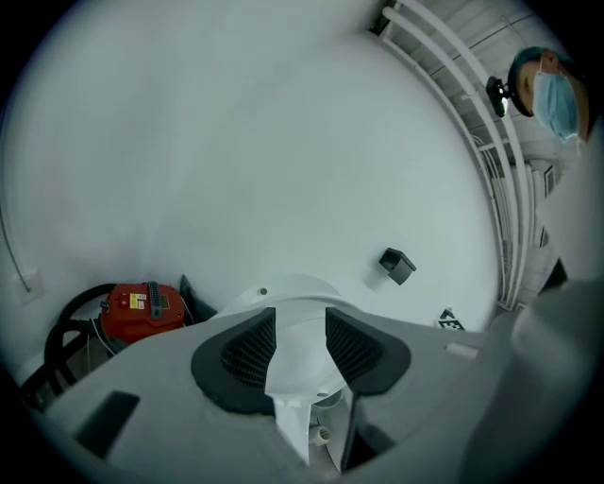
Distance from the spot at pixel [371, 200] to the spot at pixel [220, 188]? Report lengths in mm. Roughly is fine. about 716 mm
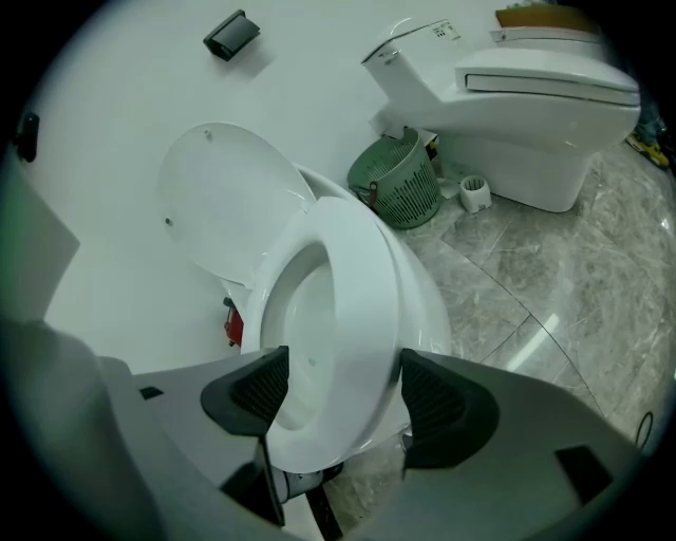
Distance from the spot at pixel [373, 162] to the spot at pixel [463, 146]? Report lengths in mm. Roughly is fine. about 408 mm
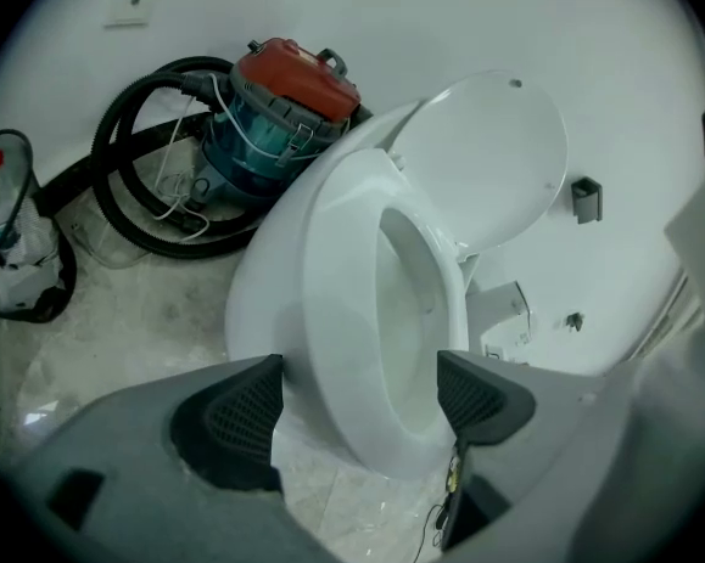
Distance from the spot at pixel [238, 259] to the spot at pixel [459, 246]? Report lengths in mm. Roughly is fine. about 590 mm
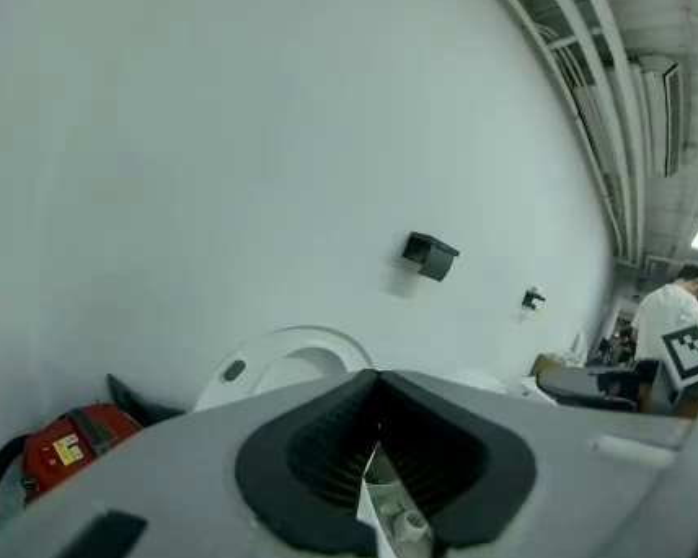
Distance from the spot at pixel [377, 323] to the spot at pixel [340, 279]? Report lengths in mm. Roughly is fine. about 245 mm
